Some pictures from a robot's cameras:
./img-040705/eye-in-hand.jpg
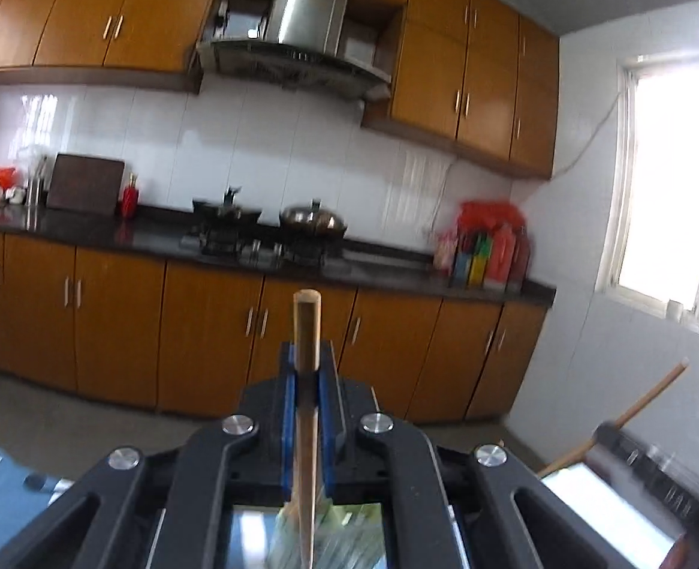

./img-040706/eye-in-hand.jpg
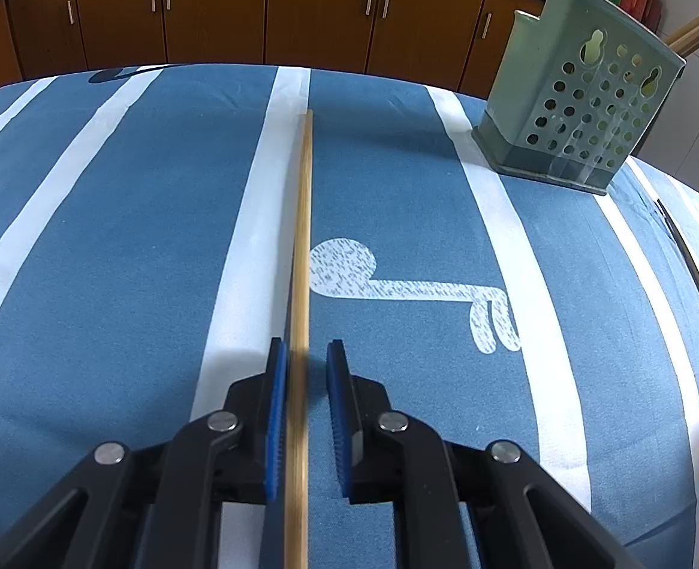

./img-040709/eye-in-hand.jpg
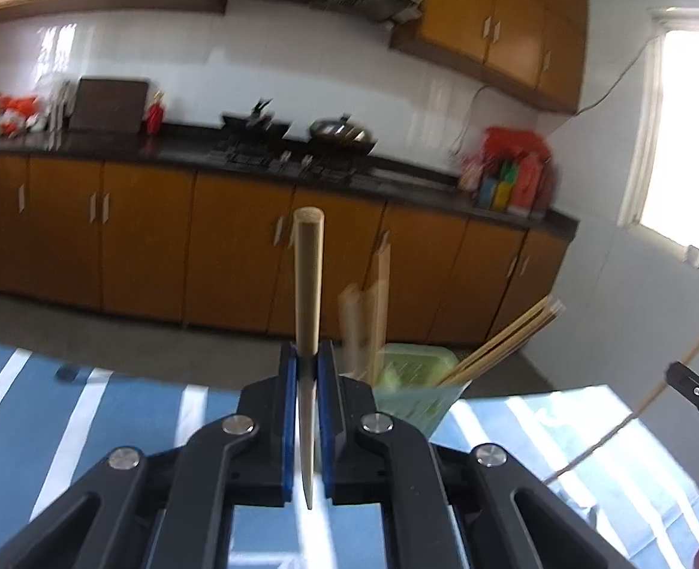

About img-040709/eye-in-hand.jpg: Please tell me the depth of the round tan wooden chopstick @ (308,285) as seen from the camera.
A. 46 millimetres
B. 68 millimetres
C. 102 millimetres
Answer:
C
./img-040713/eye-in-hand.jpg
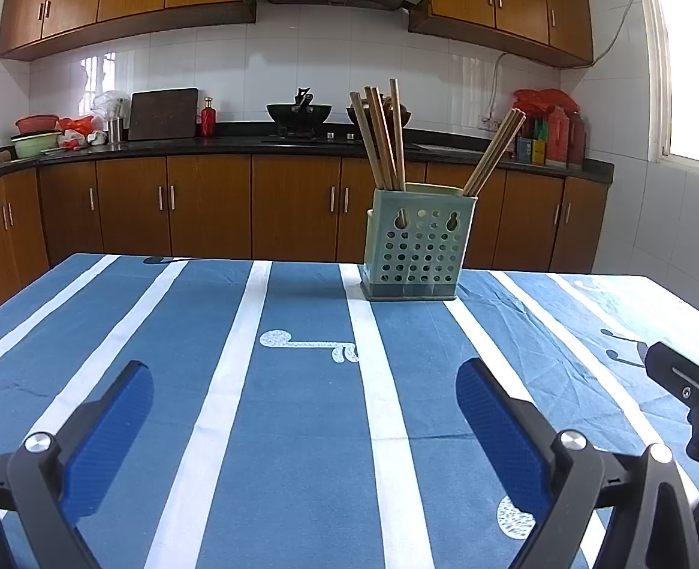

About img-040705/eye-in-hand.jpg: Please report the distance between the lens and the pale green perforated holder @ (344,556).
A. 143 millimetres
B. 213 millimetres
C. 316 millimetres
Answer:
C
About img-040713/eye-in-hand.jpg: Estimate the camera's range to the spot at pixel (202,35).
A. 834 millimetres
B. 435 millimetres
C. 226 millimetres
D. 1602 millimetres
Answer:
D
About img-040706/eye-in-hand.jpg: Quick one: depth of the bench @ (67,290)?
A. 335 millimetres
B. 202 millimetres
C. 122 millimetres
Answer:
C
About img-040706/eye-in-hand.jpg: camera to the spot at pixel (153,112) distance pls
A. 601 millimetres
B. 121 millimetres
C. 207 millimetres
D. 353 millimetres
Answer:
C
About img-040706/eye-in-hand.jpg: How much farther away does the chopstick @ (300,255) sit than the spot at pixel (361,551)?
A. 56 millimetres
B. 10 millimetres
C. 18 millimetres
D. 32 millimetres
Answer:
A
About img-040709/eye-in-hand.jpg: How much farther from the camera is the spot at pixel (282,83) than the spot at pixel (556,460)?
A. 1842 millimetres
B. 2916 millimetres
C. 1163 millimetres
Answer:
C
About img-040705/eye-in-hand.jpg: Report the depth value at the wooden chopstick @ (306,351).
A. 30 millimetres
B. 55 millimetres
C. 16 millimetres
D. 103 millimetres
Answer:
D
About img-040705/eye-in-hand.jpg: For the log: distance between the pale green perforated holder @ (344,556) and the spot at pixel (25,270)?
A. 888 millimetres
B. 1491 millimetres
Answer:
B
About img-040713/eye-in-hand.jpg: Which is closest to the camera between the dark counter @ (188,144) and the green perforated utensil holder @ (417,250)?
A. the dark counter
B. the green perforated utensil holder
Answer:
B
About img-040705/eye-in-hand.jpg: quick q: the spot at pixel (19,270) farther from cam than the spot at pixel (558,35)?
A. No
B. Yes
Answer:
A
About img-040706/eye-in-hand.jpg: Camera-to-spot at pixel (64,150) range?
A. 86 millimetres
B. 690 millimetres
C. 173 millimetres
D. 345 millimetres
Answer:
C
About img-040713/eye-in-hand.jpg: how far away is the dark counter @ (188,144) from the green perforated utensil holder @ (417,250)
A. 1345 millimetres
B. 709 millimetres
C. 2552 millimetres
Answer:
A
